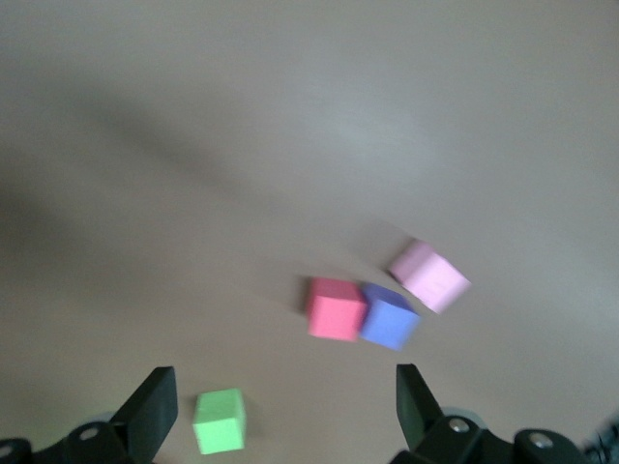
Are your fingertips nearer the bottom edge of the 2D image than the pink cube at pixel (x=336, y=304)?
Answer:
yes
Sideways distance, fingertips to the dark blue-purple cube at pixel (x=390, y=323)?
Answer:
12.0 centimetres to the right
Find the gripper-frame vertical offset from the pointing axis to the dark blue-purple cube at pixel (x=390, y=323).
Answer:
10.1 centimetres down
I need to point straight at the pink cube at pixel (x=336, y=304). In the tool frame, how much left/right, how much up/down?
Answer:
4.5 centimetres to the right / 6.9 centimetres down
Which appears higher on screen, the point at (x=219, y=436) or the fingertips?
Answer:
the fingertips
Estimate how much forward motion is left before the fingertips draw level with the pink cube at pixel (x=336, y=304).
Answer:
31.6 centimetres
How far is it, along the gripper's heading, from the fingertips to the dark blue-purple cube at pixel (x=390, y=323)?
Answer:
33.2 centimetres
